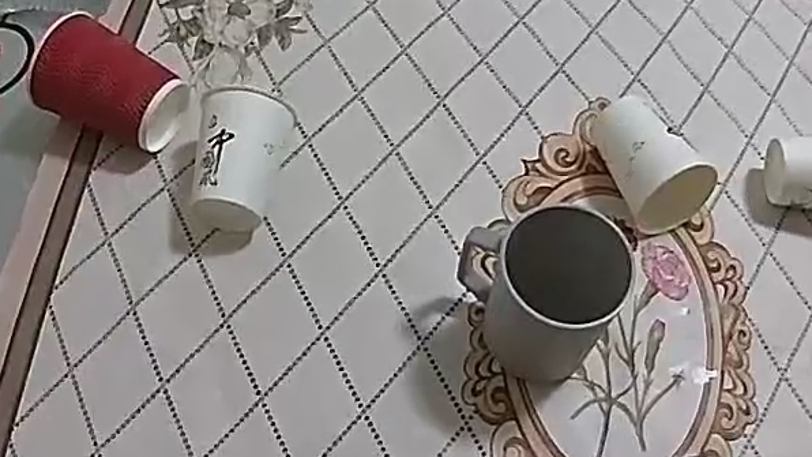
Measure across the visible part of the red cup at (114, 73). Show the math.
Real span ≈ 7.3 cm
Edge pixels: (92, 128), (128, 40)
Span in pixels = √((128 - 92)² + (128 - 40)²) = 95 px
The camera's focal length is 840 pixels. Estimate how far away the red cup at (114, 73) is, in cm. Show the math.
Depth = focal length × real span / span in pixels = 840 × 7.3 / 95 = 64.5 cm
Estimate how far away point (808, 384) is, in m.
0.518
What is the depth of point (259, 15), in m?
0.729
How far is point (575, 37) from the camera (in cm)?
70.0
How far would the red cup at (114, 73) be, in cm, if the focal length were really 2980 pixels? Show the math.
Depth = focal length × real span / span in pixels = 2980 × 7.3 / 95 = 229.0 cm
